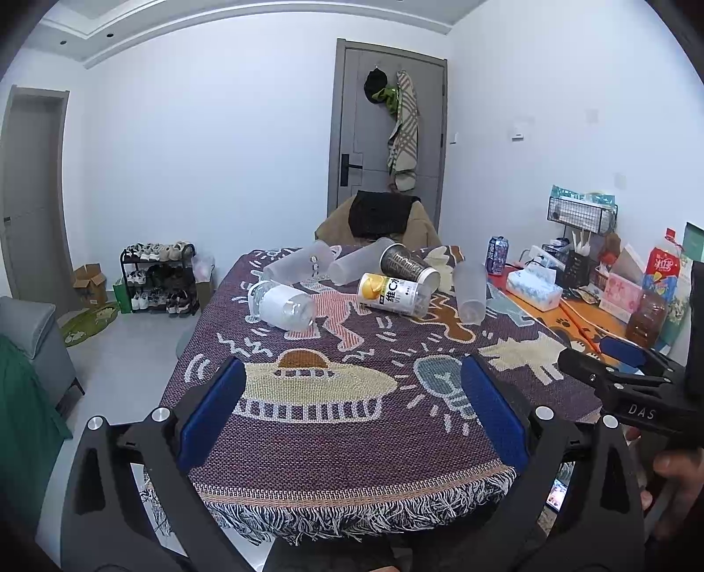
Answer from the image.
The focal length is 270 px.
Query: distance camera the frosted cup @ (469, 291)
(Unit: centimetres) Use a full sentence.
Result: The estimated depth of the frosted cup @ (469, 291) from the camera is 49.6 centimetres.
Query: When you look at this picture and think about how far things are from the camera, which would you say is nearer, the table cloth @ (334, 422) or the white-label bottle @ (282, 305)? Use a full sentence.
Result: Of the table cloth @ (334, 422) and the white-label bottle @ (282, 305), the lower depth value goes to the table cloth.
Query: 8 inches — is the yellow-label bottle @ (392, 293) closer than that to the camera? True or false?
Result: false
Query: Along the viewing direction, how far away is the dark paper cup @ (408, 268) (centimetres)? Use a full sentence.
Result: From the lens, the dark paper cup @ (408, 268) is about 59.9 centimetres away.
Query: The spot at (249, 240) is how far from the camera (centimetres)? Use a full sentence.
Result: The spot at (249, 240) is at a depth of 191.8 centimetres.
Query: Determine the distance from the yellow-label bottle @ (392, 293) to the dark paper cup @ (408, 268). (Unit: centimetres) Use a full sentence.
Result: distance from the yellow-label bottle @ (392, 293) to the dark paper cup @ (408, 268) is roughly 13.7 centimetres
